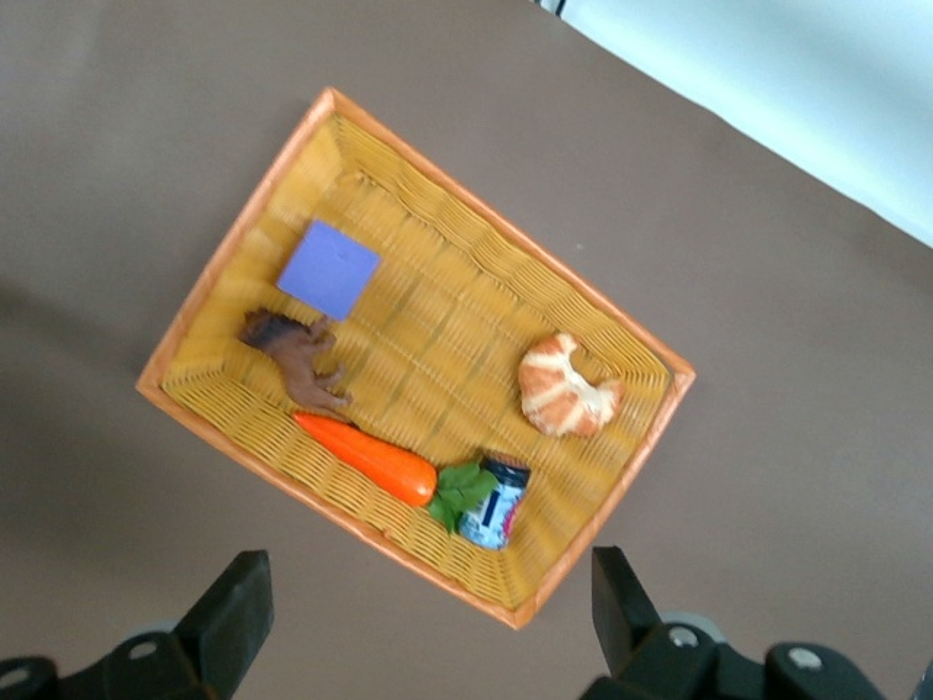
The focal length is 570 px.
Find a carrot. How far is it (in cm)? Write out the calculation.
Pixel: (397, 470)
Edges: (296, 413), (434, 491)
Apparent size = √((434 − 296)² + (491 − 413)²) = 159 px
Actual size ≈ 14.2 cm
Distance = focal length × actual size / apparent size = 570 × 14.2 / 159 = 50.9 cm
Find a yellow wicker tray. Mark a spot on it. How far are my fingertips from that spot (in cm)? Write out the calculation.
Where the fingertips would meet: pixel (432, 557), depth ≈ 16.4 cm
Yellow wicker tray: pixel (464, 292), depth ≈ 52.3 cm
Forward = object depth − fingertip depth = 52.3 − 16.4 = 35.9 cm
Right of the fingertips ≈ 0.6 cm
Down from the fingertips ≈ -11.5 cm
Distance = √(forward² + right² + down²) = √(35.9² + 0.6² + (-11.5)²) = 37.7 cm
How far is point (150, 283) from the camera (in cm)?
49.1
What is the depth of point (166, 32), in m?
0.47
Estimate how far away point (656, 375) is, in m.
0.51
